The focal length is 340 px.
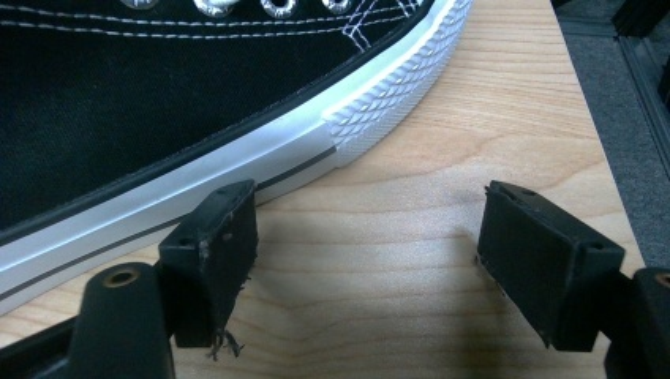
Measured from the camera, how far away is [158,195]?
0.088 metres

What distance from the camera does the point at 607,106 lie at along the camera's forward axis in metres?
0.862

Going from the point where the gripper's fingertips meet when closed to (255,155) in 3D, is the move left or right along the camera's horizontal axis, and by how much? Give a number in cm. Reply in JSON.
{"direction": "left", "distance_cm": 3.1}

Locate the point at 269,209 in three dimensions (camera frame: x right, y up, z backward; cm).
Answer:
(-2.1, -0.7, -11.3)

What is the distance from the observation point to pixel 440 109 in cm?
13.2

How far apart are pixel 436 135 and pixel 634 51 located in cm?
120.9

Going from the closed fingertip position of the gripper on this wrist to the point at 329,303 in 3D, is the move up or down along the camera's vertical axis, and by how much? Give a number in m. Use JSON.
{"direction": "down", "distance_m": 0.026}

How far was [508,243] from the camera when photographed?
3.11 inches

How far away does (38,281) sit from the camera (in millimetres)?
91

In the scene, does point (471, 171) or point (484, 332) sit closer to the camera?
point (484, 332)

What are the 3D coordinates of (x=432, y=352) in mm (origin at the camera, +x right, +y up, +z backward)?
(26, -44, -92)

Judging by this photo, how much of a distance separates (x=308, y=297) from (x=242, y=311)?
0.019 meters

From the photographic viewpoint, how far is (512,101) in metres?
0.133

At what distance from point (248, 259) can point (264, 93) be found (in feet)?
0.144

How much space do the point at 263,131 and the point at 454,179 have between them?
6.6 cm

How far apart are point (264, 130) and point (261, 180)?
0.017 m

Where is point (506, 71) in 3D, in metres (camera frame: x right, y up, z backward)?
(0.071, 0.049, -0.141)

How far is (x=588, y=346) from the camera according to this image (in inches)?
2.61

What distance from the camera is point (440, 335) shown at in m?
0.094

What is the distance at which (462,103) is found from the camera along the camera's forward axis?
5.25 inches

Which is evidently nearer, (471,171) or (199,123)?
(199,123)

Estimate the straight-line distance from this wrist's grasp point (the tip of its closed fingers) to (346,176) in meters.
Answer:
0.013

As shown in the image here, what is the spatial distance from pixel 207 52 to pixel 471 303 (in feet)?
0.323

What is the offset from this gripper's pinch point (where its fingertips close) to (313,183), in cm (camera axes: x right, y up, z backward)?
(-1.6, 0.8, -0.4)
